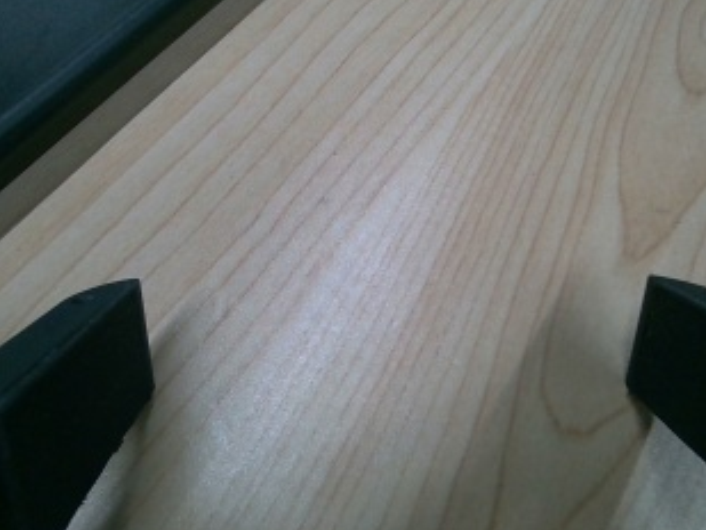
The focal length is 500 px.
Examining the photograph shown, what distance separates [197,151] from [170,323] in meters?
0.048

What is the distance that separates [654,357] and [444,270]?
1.77 inches

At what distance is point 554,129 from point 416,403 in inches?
3.33

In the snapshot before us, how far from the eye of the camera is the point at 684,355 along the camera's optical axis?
0.262 ft

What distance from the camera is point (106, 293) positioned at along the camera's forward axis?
0.079 m

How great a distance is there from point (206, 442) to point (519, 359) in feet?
0.219

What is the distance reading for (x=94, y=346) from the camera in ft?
0.230

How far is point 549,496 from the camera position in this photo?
0.094 meters

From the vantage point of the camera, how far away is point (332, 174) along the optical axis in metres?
0.127

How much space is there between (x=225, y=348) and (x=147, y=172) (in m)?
0.053

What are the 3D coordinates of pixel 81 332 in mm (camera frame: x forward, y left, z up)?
(67, 38, -9)

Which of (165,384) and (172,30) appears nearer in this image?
(165,384)

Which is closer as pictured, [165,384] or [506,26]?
[165,384]

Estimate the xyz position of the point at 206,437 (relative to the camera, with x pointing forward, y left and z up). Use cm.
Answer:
(9.7, 2.9, -3.4)

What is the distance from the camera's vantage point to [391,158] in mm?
130

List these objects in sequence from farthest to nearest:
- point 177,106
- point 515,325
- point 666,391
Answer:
point 177,106
point 515,325
point 666,391

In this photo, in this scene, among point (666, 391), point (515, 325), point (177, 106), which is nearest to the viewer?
point (666, 391)

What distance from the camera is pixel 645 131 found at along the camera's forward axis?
5.39 inches

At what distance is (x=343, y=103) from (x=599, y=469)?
107mm

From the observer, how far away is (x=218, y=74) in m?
0.142

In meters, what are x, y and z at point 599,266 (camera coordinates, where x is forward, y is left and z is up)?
(0.117, -0.057, 0.000)

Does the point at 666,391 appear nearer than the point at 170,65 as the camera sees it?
Yes

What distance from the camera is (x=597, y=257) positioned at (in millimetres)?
119
